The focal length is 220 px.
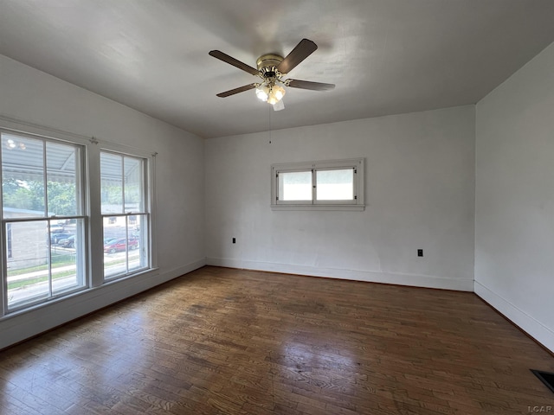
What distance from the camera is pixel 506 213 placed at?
2.50m

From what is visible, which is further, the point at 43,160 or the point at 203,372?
the point at 43,160

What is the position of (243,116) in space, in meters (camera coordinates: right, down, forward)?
(-0.51, -1.40, 3.46)

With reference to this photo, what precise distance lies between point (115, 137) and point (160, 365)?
274cm

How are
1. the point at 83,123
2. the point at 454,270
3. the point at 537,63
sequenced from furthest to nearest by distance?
the point at 454,270 > the point at 83,123 > the point at 537,63

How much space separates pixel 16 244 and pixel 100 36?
2.04m

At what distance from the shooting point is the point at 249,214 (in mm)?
4379

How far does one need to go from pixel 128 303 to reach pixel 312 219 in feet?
9.69

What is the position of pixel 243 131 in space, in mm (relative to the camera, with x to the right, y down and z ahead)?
(-629, -1429, 4238)

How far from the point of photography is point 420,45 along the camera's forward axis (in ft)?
6.16

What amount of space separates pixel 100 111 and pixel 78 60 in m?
0.79

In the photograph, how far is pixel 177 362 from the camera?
1.83 m

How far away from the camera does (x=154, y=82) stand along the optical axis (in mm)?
2451

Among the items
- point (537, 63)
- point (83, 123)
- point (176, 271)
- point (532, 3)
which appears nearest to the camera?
point (532, 3)

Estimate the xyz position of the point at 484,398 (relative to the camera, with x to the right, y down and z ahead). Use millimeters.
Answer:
(1356, 1248, 1469)

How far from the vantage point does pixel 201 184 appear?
458 centimetres

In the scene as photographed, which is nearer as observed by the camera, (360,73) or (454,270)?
(360,73)

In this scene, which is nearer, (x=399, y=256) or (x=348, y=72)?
(x=348, y=72)

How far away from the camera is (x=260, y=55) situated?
1995 millimetres

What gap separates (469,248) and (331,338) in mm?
2524

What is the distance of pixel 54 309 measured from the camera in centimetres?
234

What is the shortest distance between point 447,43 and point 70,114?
375 centimetres

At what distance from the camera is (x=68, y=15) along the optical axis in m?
1.57
